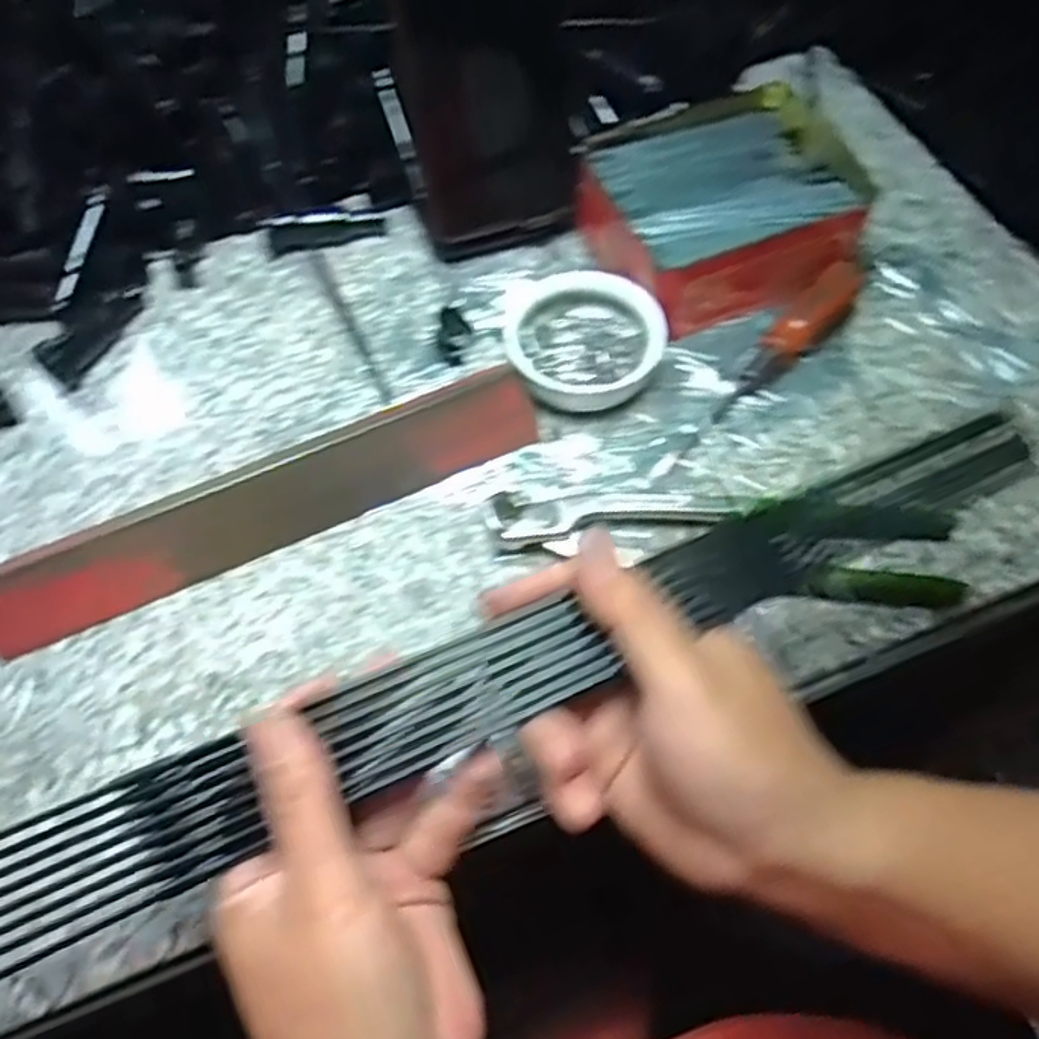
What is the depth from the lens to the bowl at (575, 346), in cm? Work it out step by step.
Edge pixels: (502, 341), (668, 341)
Actual size parallel to the image plane ≈ 8.0 cm
Size in pixels = 668 - 502 = 166 px
Focal length ≈ 870 px
Depth = focal length · actual size / size in pixels = 870 · 8.0 / 166 = 41.9 cm
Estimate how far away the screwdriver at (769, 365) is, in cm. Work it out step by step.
Edge pixels: (864, 269), (677, 456)
Actual size parallel to the image plane ≈ 12.6 cm
Size in pixels = √((864 - 677)² + (456 - 269)²) = 264 px
Depth = focal length · actual size / size in pixels = 870 · 12.6 / 264 = 41.5 cm
